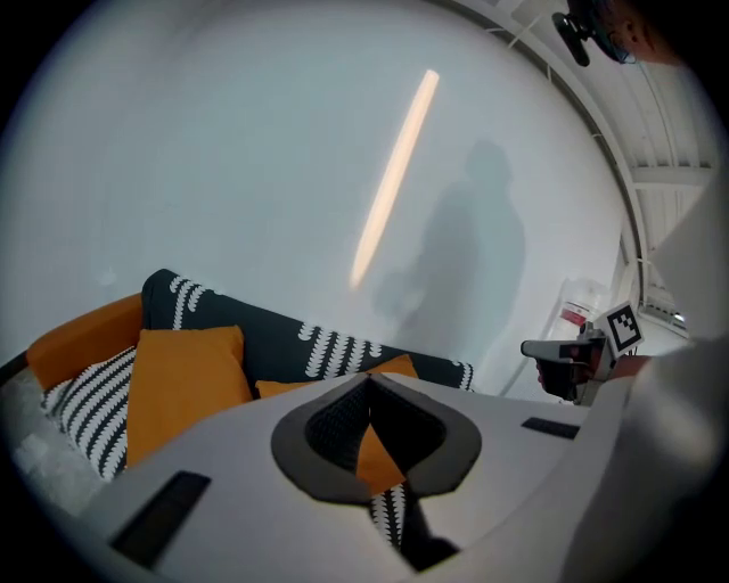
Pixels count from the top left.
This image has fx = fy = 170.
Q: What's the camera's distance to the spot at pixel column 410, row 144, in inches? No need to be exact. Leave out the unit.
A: 19
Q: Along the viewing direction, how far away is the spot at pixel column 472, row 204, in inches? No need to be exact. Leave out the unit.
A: 21
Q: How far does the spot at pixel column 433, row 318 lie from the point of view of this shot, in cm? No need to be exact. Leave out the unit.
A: 65
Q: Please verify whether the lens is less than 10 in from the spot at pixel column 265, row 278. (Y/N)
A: N
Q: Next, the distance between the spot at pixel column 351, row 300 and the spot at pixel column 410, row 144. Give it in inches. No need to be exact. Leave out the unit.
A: 23
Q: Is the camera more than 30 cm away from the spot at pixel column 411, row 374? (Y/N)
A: Y
